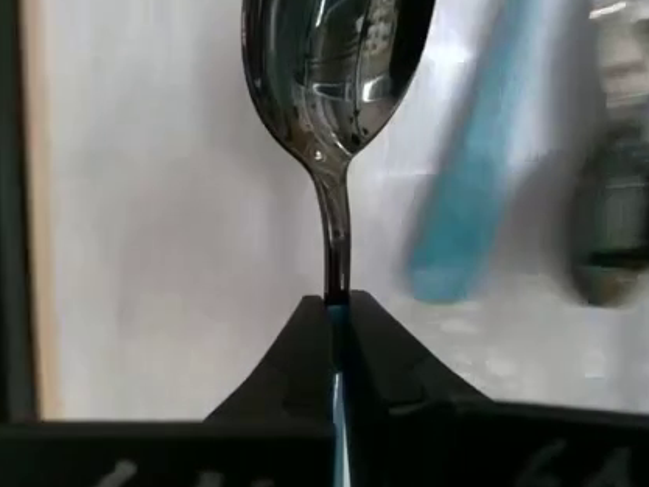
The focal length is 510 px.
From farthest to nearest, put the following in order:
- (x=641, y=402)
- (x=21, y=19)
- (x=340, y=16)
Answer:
(x=641, y=402), (x=21, y=19), (x=340, y=16)

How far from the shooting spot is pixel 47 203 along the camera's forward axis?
0.406 feet

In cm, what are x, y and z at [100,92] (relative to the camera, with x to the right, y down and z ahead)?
(-5.7, -3.8, 12.1)

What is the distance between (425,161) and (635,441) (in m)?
0.100

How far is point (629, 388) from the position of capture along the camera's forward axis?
0.143m

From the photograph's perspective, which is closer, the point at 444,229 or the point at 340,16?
the point at 340,16

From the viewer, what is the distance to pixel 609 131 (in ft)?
0.398

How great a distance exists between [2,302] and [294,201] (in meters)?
0.082

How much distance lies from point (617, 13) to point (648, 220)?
0.047 m

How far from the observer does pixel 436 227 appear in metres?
0.131

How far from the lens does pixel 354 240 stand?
0.434ft

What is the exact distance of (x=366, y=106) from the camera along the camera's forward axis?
9.9 cm

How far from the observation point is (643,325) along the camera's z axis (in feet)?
0.463

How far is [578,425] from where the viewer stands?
3.7cm

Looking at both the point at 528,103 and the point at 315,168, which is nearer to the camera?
the point at 315,168

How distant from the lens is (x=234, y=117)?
12.5 centimetres

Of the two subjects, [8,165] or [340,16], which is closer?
[340,16]

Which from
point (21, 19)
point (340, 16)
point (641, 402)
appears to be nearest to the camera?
point (340, 16)

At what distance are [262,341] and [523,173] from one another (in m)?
0.078

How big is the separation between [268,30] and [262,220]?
50 millimetres

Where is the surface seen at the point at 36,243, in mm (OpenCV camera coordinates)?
(-76, 0, 125)

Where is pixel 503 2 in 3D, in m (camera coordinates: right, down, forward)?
(0.043, -0.059, 0.126)

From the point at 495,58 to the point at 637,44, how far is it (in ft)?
0.096
